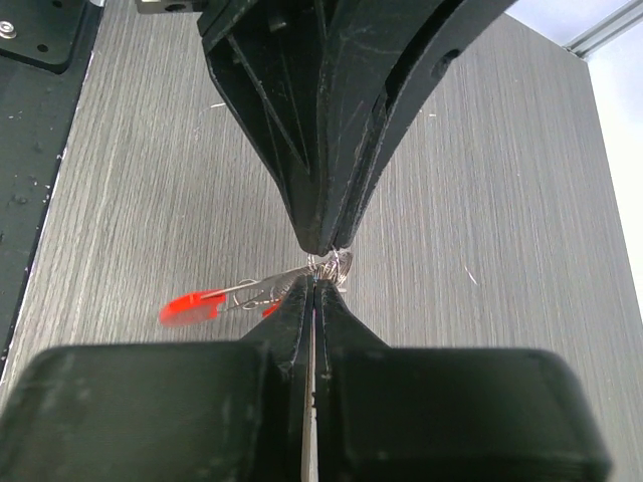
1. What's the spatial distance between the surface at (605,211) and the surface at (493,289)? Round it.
11 inches
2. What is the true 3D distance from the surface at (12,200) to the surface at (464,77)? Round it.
19 inches
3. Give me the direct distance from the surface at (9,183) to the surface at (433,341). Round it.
14 inches
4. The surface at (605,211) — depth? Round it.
22 inches
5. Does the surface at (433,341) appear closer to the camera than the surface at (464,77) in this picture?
Yep
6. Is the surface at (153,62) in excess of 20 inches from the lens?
Nope
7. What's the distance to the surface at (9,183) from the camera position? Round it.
10 inches
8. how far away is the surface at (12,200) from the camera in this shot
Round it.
10 inches
